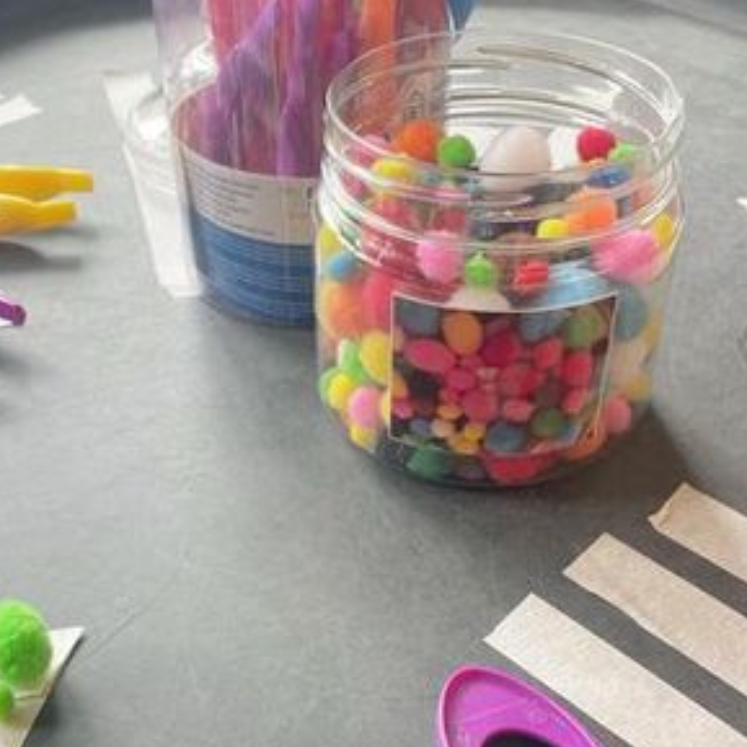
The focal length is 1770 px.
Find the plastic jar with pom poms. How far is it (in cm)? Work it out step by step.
Location: (497, 254)
Endpoints: (461, 482), (523, 42)
Size in pixels = sqrt((523 - 461)**2 + (482 - 42)**2) = 444 px
Physical size ~ 12.1 cm
Depth = focal length * physical size / size in pixels = 1770 * 12.1 / 444 = 48.2 cm
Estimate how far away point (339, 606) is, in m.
0.467
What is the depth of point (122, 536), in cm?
49.0
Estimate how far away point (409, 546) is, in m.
0.484
